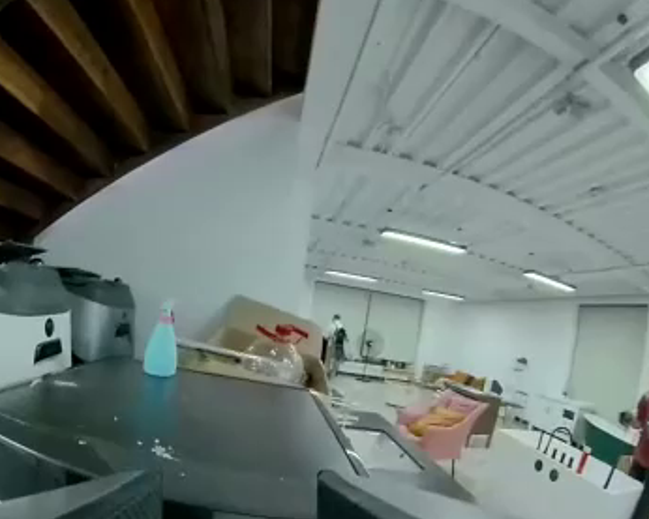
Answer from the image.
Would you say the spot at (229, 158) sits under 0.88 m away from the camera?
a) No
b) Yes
a)
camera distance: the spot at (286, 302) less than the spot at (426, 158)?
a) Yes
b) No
a)
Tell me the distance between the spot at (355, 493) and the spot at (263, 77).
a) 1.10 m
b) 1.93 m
b)
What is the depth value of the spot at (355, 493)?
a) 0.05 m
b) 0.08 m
b)
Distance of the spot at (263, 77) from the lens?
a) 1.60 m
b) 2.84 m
a)
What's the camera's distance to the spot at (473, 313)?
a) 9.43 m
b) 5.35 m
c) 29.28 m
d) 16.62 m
b)
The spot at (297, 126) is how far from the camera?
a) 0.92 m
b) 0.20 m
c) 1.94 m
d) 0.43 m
c)
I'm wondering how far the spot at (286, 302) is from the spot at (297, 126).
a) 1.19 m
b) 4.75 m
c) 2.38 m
a)
